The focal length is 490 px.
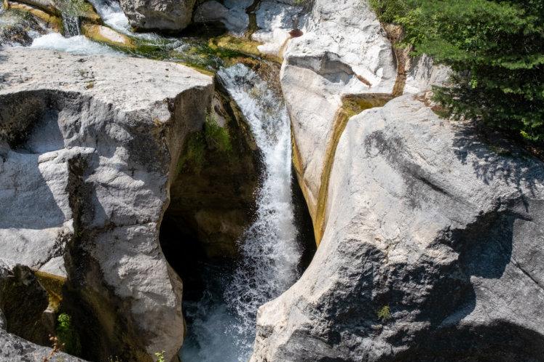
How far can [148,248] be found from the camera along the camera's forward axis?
6.13 meters

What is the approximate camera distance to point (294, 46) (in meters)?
8.07

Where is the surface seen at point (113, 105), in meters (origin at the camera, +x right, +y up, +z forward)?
(-1.93, 0.92, 5.92)

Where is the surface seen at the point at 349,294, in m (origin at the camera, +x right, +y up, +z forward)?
(0.74, -1.08, 4.74)

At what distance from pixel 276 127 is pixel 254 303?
284 centimetres

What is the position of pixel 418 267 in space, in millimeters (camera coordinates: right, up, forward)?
(1329, -788, 4552)

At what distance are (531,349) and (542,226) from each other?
1.16m

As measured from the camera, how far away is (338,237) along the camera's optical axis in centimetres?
489

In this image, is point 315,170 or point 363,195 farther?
point 315,170

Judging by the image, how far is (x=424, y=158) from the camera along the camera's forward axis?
470 centimetres

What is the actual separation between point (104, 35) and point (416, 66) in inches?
247

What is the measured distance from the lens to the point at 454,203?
446 centimetres

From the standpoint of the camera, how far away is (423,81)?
21.7ft

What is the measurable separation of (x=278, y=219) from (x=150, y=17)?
523cm

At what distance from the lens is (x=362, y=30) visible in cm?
779

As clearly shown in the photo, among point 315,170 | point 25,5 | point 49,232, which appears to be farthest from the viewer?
point 25,5

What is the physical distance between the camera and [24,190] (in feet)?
18.9

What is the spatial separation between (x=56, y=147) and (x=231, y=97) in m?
3.14

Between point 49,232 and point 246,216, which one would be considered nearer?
point 49,232

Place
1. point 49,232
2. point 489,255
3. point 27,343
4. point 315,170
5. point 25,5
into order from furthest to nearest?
point 25,5
point 315,170
point 49,232
point 489,255
point 27,343

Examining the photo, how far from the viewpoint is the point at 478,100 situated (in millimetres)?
4798

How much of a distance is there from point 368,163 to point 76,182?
3.49 meters

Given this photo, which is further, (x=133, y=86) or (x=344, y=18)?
(x=344, y=18)
